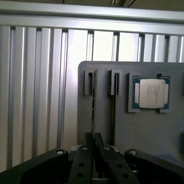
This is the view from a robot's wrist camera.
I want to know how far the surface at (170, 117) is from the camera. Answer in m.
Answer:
0.238 metres
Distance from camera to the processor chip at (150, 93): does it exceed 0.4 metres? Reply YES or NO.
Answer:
NO
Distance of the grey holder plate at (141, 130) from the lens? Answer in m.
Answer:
0.235 metres
